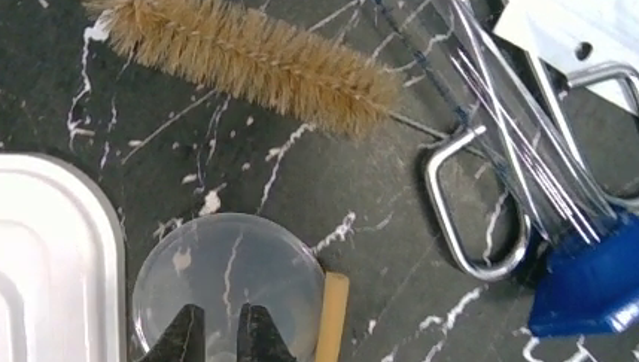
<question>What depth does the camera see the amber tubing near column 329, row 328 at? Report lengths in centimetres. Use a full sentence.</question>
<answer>The depth at the amber tubing near column 329, row 328 is 22 cm.</answer>
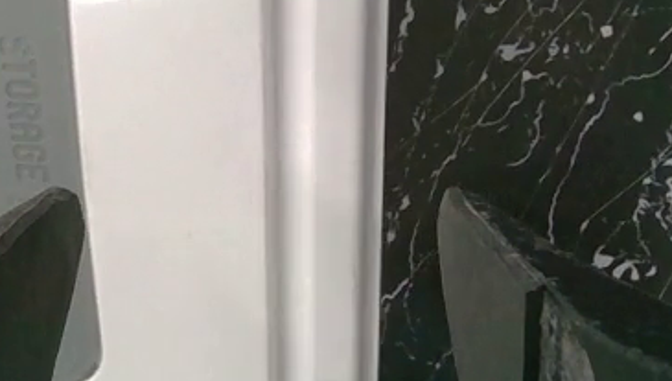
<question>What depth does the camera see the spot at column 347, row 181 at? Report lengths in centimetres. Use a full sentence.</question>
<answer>The depth at the spot at column 347, row 181 is 21 cm.</answer>
